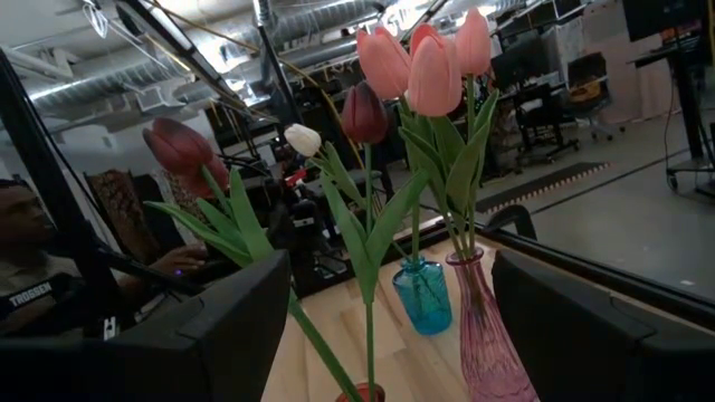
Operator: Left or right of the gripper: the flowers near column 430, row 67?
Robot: I'm going with right.
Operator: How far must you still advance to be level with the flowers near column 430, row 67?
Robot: 0.162 meters along the approach axis.
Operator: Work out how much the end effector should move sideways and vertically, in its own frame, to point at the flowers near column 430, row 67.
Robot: Shift 0.036 meters right and 0.055 meters up.
